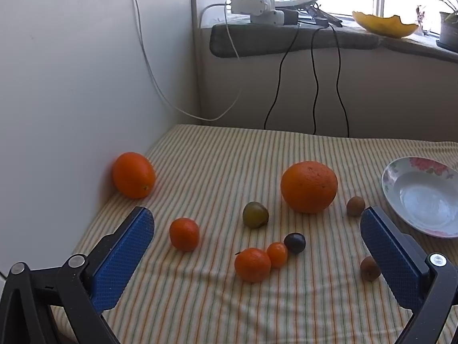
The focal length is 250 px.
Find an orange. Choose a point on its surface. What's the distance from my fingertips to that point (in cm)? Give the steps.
Where the fingertips would meet: at (257, 199), depth ≈ 13.1 cm
Orange: at (307, 185), depth ≈ 28.3 cm
Forward = object depth - fingertip depth = 28.3 - 13.1 = 15.2 cm
Right of the fingertips ≈ 6.0 cm
Down from the fingertips ≈ 2.4 cm
Distance = √(forward² + right² + down²) = √(15.2² + 6.0² + 2.4²) = 16.5 cm
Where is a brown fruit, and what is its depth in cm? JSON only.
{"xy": [370, 272], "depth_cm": 20.6}
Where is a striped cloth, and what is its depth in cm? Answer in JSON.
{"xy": [314, 326], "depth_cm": 17.3}
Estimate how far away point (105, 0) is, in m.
0.258
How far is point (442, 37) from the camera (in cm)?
54.4
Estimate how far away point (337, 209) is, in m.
0.311
